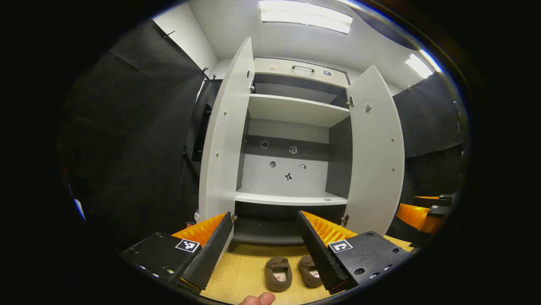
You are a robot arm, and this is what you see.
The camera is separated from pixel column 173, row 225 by 782 mm.
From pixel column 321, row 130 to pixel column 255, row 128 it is 399 mm.
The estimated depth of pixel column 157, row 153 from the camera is 728 mm.
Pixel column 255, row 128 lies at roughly 771 mm from the camera.
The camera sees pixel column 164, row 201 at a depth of 756 mm.
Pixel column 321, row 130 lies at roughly 780 mm from the camera.
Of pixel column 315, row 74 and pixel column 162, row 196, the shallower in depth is pixel column 315, row 74.
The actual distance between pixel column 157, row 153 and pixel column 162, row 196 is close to 370 mm.
